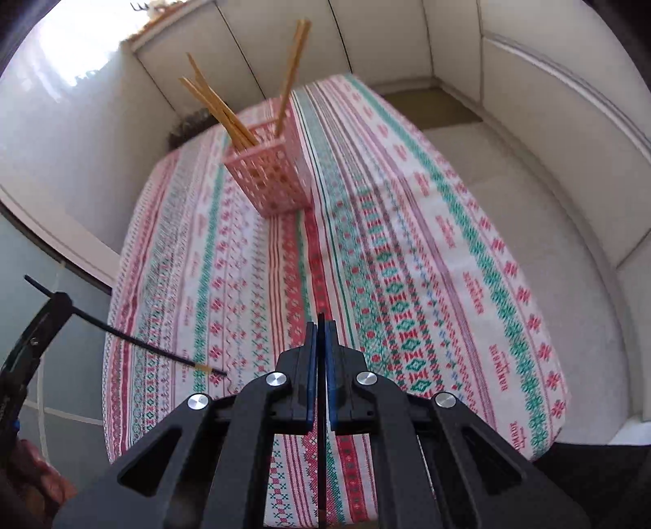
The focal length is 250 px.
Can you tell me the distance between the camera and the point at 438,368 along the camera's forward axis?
172 millimetres

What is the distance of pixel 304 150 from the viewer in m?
0.364

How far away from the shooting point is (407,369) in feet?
0.593

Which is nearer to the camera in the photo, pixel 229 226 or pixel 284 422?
pixel 284 422

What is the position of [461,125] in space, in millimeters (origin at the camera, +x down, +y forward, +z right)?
(-552, 737, 536)

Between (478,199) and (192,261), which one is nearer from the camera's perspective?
(192,261)

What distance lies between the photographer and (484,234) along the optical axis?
0.211 metres

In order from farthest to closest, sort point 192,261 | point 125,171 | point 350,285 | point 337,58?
point 337,58, point 125,171, point 192,261, point 350,285

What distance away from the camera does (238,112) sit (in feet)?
3.027

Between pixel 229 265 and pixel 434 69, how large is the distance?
1.240 m

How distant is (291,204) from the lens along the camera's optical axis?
295 mm

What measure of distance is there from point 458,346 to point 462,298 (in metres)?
0.042

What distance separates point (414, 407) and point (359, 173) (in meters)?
0.287

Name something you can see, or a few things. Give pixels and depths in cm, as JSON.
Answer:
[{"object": "tablecloth", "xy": [407, 244], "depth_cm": 23.3}]

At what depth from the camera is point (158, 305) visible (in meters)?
0.299

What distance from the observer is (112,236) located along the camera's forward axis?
18.64 inches

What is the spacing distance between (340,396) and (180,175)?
0.559 metres

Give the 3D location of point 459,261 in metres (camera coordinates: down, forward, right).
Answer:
(-0.008, 0.208, 0.127)
